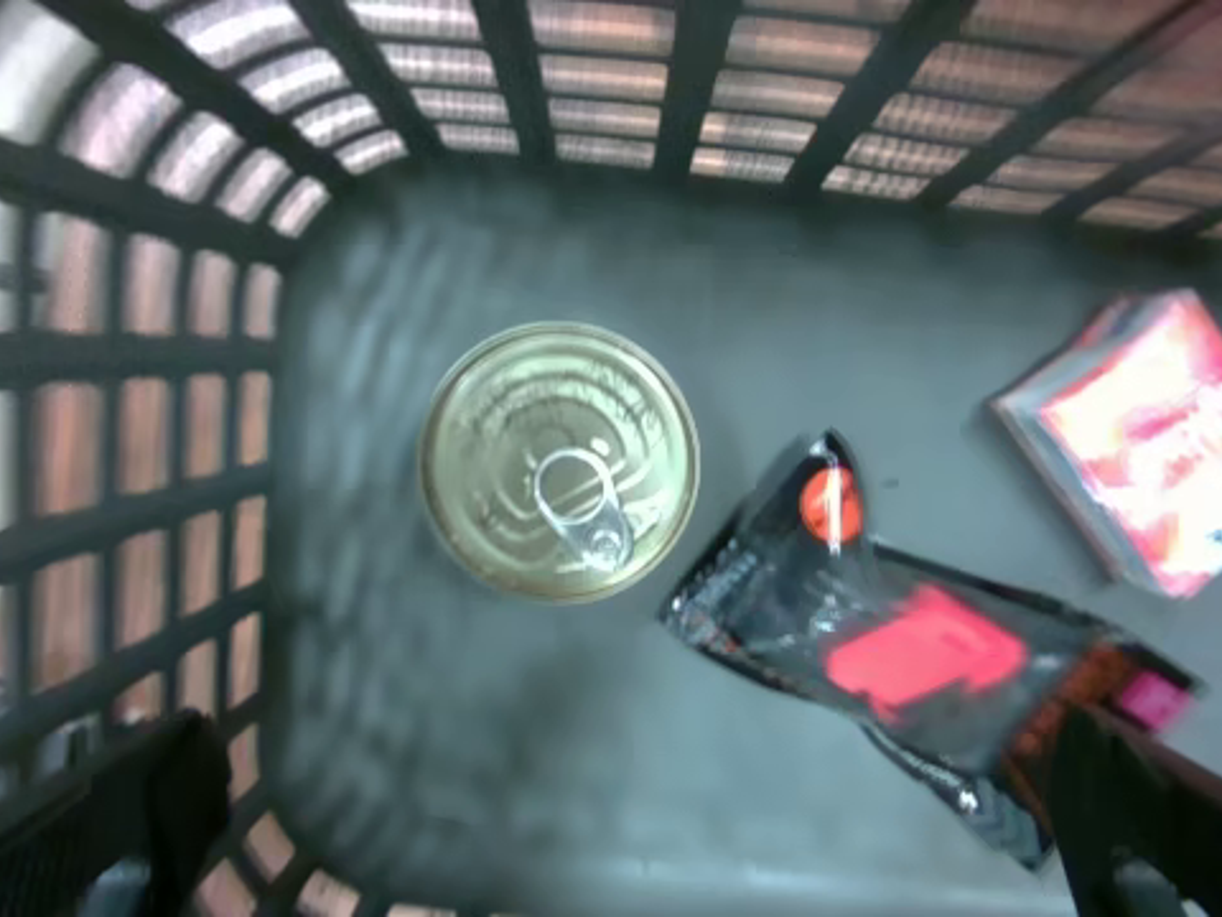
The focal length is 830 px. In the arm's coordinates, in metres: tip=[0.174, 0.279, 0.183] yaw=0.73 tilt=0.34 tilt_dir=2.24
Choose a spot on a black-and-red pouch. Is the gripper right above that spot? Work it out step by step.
Black-and-red pouch: at (953, 658)
Spot straight below the gripper: (621, 529)
Error right in the image ≈ 0.099 m
Error up in the image ≈ -0.041 m
Image right, in the arm's axes = (cos(yaw), sin(yaw)) = (cos(0.73), sin(0.73)) = (0.745, 0.667)
Image up, in the arm's axes = (-sin(yaw), cos(yaw)) = (-0.667, 0.745)
Move = error right × image right + error up × image up = 0.099 × (0.745, 0.667) + (-0.041) × (-0.667, 0.745) = (0.101, 0.035) m
Goal = tip + move = (0.174, 0.279) + (0.101, 0.035) = (0.275, 0.314) m
Length of the move = √(0.101² + 0.035²) = 0.107 m
Lined up (within 0.02 m)? 0.107 ≥ 0.02, so no
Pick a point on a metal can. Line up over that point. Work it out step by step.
Metal can: at (558, 441)
Spot straight below the gripper: (621, 529)
Error right in the image ≈ -0.017 m
Error up in the image ≈ 0.023 m
Image right, in the arm's axes = (cos(yaw), sin(yaw)) = (cos(0.73), sin(0.73)) = (0.745, 0.667)
Image up, in the arm's axes = (-sin(yaw), cos(yaw)) = (-0.667, 0.745)
Move = error right × image right + error up × image up = -0.017 × (0.745, 0.667) + 0.023 × (-0.667, 0.745) = (-0.028, 0.006) m
Goal = tip + move = (0.174, 0.279) + (-0.028, 0.006) = (0.146, 0.285) m
Length of the move = √((-0.028)² + 0.006²) = 0.029 m
Already lined up (within 0.02 m)? 0.029 ≥ 0.02, so no
